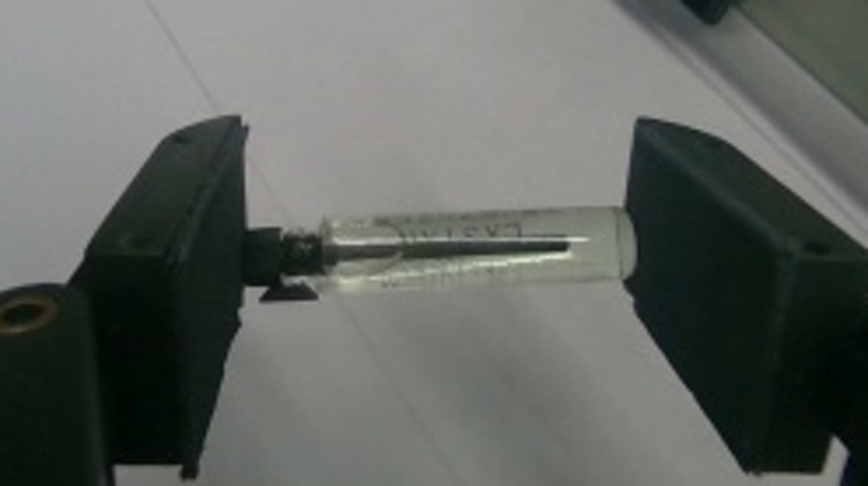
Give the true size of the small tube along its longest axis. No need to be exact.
4 cm
